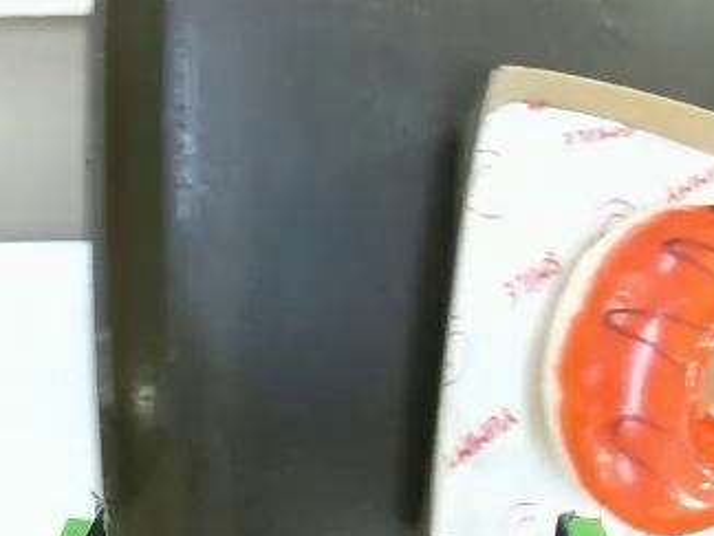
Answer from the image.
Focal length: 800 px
> The spot at pixel x=250, y=237 is how far from the camera (inches)? No need to be exact.
approx. 7 inches
> The spot at pixel x=31, y=109 further away than the spot at pixel x=391, y=387? Reply YES or NO.
YES
> Is distance camera to the spot at pixel x=318, y=16 smaller than 10 inches? Reply YES or NO.
YES
> Is it the spot at pixel x=137, y=190 or the spot at pixel x=424, y=206 that's farther from the camera?
the spot at pixel x=424, y=206
> please estimate depth for the spot at pixel x=73, y=1
(in inches) No need to be exact.
approx. 13 inches
